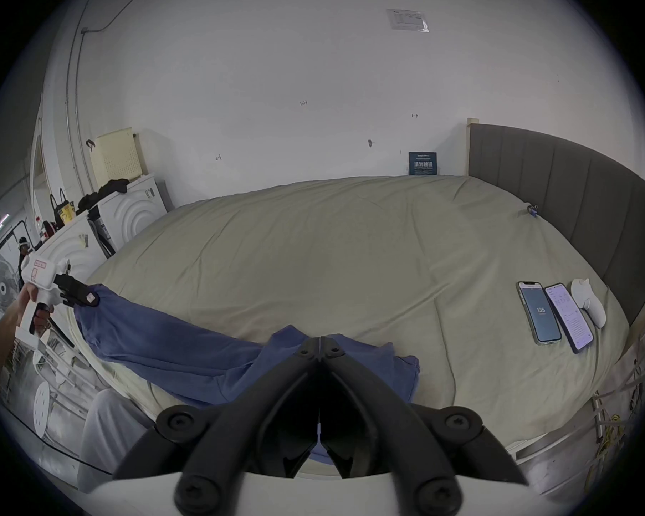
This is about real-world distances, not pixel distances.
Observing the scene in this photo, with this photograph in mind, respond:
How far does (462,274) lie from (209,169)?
5.033 ft

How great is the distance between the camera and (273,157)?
3.680ft

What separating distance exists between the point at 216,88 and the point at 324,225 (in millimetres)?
1224

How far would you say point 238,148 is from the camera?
1.10 metres

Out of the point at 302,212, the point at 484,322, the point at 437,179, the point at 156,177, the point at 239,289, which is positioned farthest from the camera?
the point at 156,177

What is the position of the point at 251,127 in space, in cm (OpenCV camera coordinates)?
(-43.1, -79.4, 101.8)

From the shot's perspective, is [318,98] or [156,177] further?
[156,177]

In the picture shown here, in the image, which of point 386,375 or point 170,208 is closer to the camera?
point 386,375

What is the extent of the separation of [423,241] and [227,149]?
1.28 metres

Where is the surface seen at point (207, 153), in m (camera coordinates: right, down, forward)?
(-0.794, -0.719, 1.135)

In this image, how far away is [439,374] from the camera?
0.681 feet

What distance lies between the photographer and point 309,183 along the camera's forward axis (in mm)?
1024

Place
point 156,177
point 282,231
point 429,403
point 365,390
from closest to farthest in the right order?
point 365,390 < point 429,403 < point 282,231 < point 156,177

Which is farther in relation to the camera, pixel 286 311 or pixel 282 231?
pixel 282 231

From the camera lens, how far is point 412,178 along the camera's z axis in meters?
0.88

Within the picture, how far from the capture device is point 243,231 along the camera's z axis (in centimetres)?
63.6

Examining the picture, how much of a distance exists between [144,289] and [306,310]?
524 millimetres

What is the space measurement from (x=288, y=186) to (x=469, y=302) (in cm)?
99.7

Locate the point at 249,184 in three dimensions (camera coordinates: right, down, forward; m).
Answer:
(-0.486, -0.492, 1.239)

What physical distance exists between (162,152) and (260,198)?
1.13 metres

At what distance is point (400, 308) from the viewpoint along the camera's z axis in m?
0.31

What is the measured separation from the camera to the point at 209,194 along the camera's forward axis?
1316 millimetres

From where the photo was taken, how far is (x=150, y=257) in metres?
0.62
